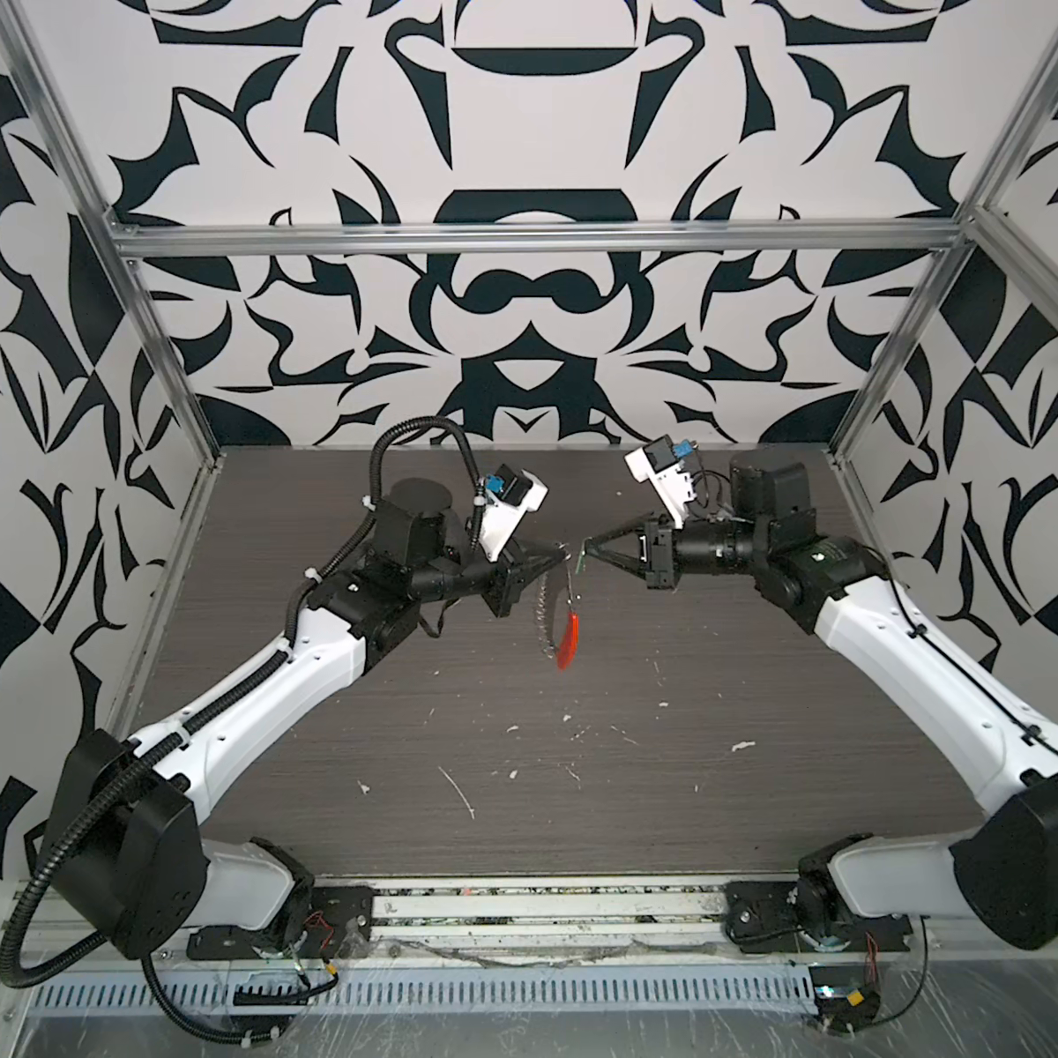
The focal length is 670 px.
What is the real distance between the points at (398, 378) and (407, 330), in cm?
10.3
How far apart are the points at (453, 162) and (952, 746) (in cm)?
85.4
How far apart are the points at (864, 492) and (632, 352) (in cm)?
51.9
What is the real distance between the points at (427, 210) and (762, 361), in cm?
61.7
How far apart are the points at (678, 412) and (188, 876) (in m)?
1.056
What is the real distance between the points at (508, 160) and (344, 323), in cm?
36.4
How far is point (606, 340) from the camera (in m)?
1.118
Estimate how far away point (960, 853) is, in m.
0.464
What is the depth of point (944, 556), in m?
1.013
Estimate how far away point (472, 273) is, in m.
1.036
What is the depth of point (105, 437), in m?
0.970
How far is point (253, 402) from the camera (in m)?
1.211
